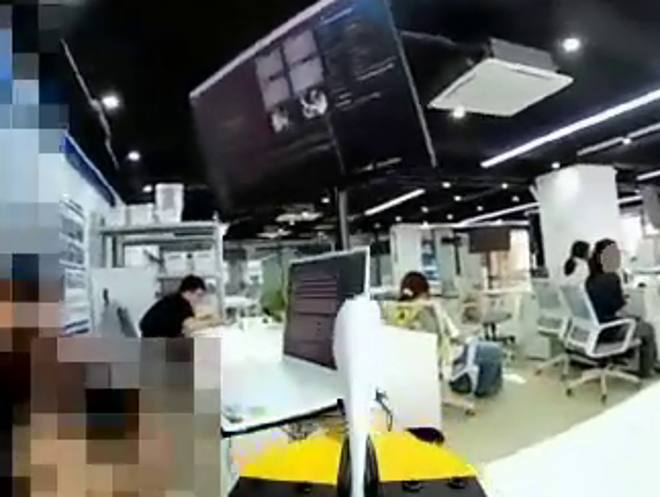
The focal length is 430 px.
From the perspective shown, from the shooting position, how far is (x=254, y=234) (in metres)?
5.11

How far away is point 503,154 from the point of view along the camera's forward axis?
16.252 ft

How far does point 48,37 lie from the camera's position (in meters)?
2.29

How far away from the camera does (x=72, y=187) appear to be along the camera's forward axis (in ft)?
11.10

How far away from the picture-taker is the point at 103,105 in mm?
3385

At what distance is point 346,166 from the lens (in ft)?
2.49

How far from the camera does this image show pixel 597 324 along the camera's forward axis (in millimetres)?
2514

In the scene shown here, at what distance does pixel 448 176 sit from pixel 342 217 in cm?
435.9

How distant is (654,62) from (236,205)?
3922mm

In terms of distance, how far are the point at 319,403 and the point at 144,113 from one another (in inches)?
149.98

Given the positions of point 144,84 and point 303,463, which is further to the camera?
point 144,84

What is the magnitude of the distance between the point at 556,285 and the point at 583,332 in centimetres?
51.2

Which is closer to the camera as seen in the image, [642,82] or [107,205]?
[642,82]

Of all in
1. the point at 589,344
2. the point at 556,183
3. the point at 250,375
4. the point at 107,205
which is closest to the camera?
the point at 250,375

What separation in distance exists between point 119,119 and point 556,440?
428.4 centimetres

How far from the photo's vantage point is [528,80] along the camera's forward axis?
290.2 centimetres

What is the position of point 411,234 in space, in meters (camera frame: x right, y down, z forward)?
(0.949, -0.166, 4.932)

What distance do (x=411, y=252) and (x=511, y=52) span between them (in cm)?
266.1

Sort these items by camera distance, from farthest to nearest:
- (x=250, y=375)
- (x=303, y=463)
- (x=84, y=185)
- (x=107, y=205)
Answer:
(x=107, y=205)
(x=84, y=185)
(x=250, y=375)
(x=303, y=463)

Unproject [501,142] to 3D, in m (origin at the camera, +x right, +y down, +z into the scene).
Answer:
(2.046, -1.276, 4.743)

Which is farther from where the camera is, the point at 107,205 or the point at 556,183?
the point at 556,183

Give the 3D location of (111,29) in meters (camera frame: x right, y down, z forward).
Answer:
(-1.550, -1.508, 2.433)

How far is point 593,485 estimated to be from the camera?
46.0cm
